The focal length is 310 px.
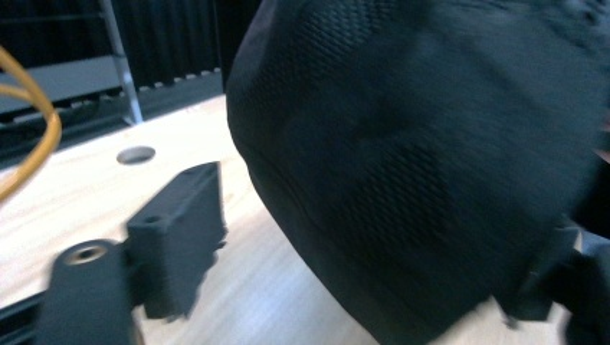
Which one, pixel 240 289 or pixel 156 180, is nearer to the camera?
pixel 240 289

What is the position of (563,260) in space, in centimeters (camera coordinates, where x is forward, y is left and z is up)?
(6.9, -5.7, -2.0)

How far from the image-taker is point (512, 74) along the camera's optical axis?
68 mm

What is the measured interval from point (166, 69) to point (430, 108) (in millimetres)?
2492

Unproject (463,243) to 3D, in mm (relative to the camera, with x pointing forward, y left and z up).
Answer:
(60, -31, -14)

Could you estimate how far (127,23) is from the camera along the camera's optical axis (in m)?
1.913

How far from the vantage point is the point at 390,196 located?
76mm

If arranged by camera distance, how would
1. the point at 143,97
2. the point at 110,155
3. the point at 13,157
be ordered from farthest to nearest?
the point at 143,97 > the point at 13,157 > the point at 110,155

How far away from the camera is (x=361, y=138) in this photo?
0.254 ft

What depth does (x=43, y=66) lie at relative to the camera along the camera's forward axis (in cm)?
137.0

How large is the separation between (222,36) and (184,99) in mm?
827

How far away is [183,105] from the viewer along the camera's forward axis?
2.031 meters

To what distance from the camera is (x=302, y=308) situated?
0.260 m

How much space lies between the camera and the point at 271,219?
1.136 ft

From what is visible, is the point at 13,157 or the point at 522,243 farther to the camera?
the point at 13,157

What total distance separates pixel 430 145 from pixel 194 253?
0.063 meters

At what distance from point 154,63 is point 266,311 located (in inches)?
90.79
